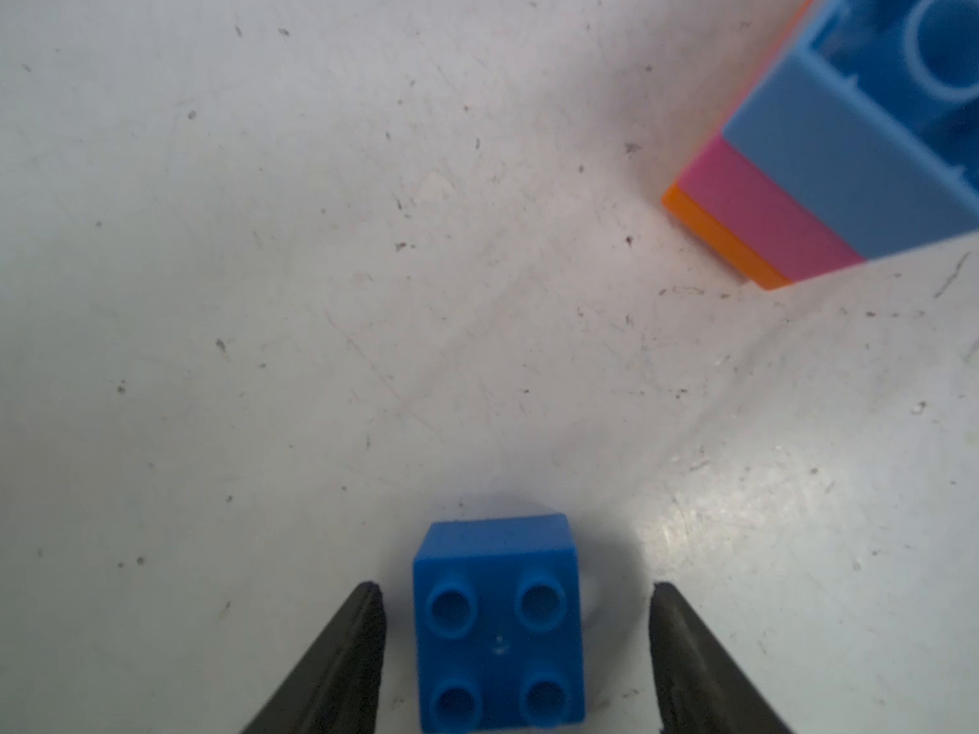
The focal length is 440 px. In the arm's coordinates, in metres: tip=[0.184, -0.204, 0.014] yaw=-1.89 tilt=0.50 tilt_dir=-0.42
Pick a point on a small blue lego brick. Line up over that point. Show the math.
Small blue lego brick: pixel (495, 573)
Spot straight below the gripper: (515, 602)
Gap right in the image ≈ -0.004 m
Gap up in the image ≈ 0.013 m
Image right, in the arm's axes = (cos(yaw), sin(yaw)) = (cos(-1.89), sin(-1.89)) = (-0.314, -0.949)
Image up, in the arm's axes = (-sin(yaw), cos(yaw)) = (0.949, -0.314)
Move = gap right × image right + gap up × image up = -0.004 × (-0.314, -0.949) + 0.013 × (0.949, -0.314) = (0.014, 0.000) m
Target = tip + move = (0.184, -0.204) + (0.014, 0.000) = (0.198, -0.204) m
Distance to move = √(0.014² + 0.000²) = 0.014 m
Lined up before moving (within 0.02 m)? 0.014 < 0.02, so yes
